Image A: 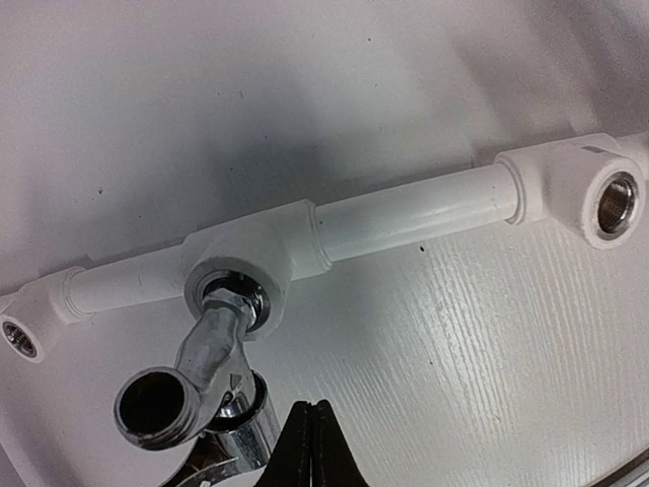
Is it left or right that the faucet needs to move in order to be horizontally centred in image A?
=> right
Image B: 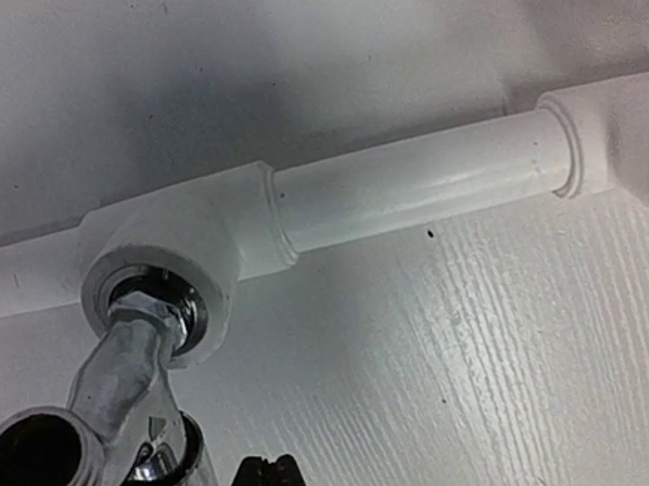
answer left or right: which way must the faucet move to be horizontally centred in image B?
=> right
